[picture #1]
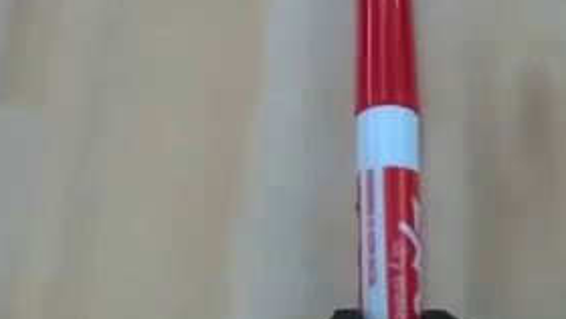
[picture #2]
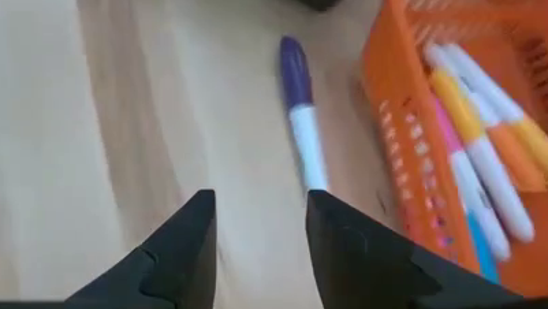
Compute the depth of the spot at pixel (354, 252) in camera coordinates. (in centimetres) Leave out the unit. 8
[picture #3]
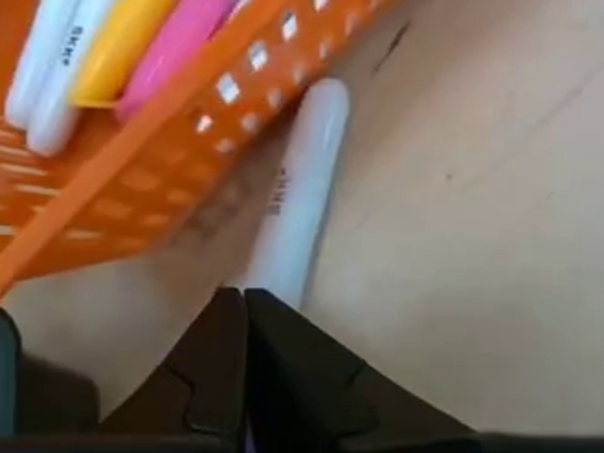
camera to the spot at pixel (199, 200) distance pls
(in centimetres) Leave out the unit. 13
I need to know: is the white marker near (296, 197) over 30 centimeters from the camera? no
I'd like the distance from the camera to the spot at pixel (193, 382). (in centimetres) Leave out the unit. 7
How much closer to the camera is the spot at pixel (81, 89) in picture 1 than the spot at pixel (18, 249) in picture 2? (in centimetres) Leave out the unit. 6
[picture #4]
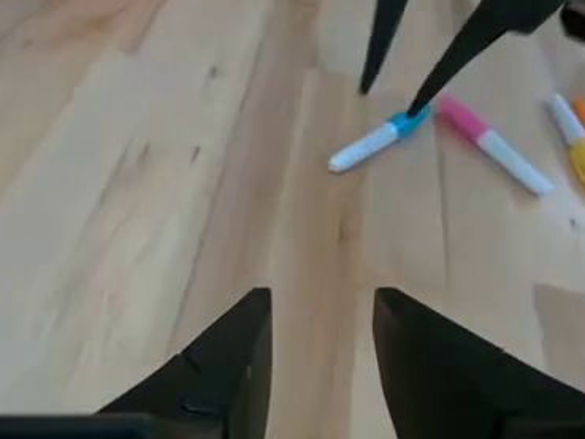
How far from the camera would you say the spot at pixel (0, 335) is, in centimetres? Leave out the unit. 20
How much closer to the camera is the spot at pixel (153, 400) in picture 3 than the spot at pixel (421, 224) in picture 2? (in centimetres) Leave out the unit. 13
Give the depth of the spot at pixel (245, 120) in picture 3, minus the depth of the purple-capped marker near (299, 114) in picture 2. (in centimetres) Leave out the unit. -9
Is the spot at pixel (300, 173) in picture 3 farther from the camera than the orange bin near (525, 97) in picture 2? no
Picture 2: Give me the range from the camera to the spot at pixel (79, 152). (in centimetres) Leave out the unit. 19
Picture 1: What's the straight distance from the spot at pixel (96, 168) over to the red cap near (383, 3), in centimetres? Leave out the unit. 6
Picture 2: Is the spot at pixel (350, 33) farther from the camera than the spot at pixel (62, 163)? yes
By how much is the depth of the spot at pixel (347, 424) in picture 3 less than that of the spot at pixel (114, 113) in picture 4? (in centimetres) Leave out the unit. 23
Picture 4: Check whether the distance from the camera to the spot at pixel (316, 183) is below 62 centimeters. yes
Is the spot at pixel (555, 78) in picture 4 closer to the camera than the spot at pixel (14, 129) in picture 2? no
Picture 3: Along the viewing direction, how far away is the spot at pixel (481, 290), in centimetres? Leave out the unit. 12
